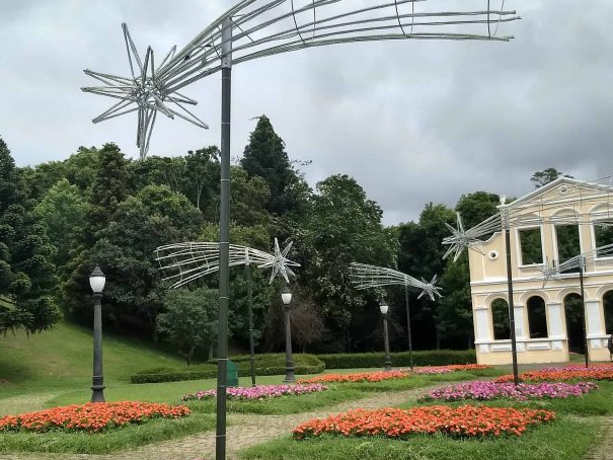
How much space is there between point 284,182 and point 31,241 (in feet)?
101

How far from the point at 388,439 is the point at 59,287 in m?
30.5

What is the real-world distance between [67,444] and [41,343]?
1259 inches

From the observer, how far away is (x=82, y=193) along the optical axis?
59.9 metres

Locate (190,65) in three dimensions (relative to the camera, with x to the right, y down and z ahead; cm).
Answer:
(-85, -121, 510)

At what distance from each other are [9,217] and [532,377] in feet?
82.3

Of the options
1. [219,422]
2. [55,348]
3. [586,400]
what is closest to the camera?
[219,422]

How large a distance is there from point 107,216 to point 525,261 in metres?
29.8

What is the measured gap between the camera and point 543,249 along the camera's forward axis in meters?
37.5

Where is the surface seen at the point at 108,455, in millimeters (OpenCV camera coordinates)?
(-2936, 3353, 9926)

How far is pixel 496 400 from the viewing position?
45.8ft

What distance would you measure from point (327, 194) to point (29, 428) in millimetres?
38130

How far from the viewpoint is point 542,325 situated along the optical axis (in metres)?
49.4

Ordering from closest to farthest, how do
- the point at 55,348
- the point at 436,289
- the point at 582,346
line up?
1. the point at 436,289
2. the point at 55,348
3. the point at 582,346

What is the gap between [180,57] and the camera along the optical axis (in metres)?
5.04

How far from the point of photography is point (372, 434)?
9.90m

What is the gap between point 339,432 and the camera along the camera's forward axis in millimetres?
10080

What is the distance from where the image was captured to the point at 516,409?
11.2 meters

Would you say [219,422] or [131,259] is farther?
[131,259]

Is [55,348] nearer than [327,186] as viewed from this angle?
Yes

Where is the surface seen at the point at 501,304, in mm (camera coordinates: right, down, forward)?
(12566, 4838, 43830)

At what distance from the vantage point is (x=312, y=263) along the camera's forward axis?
46.2 metres

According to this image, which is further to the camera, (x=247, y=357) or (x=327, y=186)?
(x=327, y=186)
